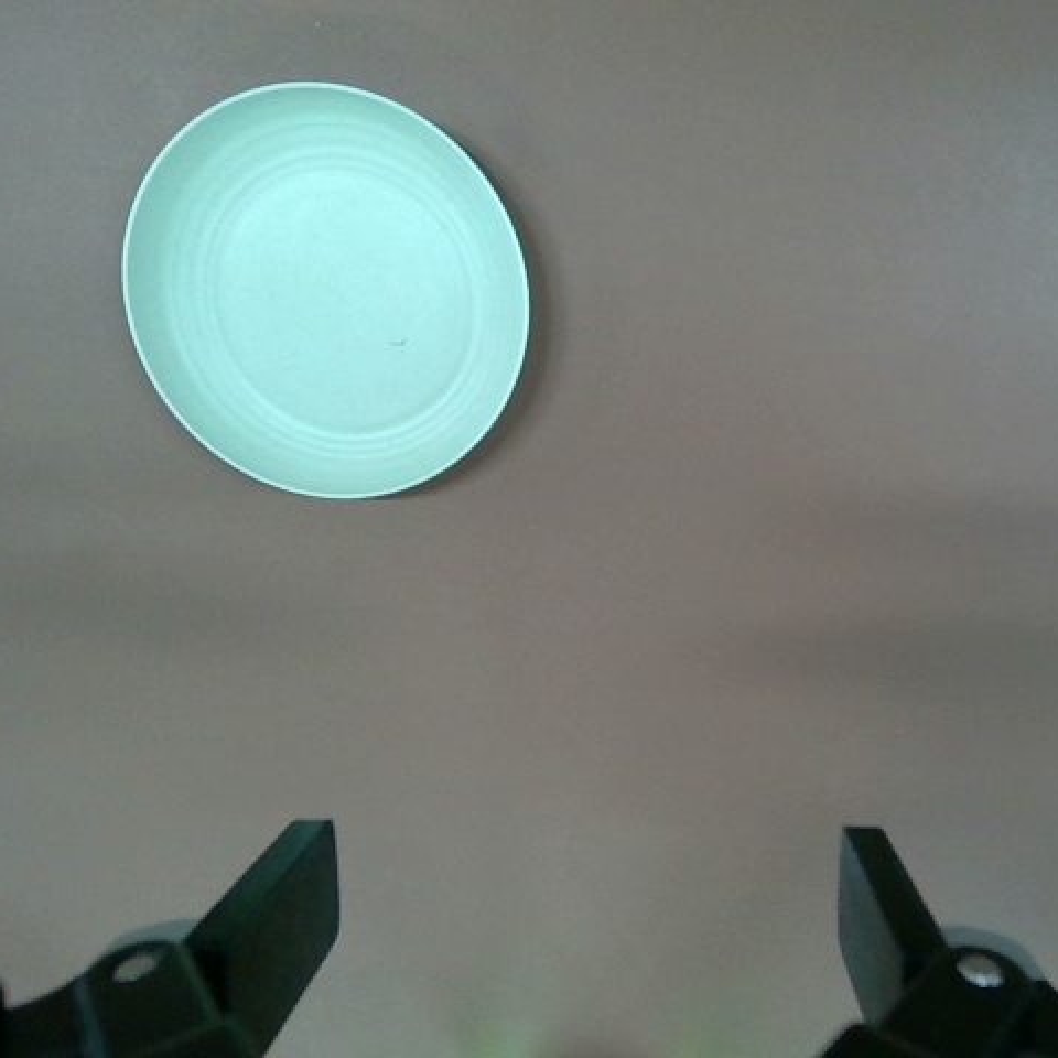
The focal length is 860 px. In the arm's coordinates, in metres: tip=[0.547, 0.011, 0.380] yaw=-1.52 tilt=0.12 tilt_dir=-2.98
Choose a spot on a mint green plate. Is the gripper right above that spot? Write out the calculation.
Mint green plate: at (327, 296)
Where the gripper would land: (621, 486)
Error right in the picture ~ -0.170 m
Error up in the picture ~ 0.117 m
Picture right, in the arm's axes = (cos(yaw), sin(yaw)) = (cos(-1.52), sin(-1.52)) = (0.051, -0.999)
Picture up, in the arm's axes = (-sin(yaw), cos(yaw)) = (0.999, 0.051)
Move = error right * picture right + error up * picture up = -0.170 * (0.051, -0.999) + 0.117 * (0.999, 0.051) = (0.108, 0.176) m
Target = tip + move = (0.547, 0.011) + (0.108, 0.176) = (0.655, 0.187) m
Length of the move = sqrt(0.108**2 + 0.176**2) = 0.206 m
Lined up (within 0.02 m)? 0.206 >= 0.02, so no
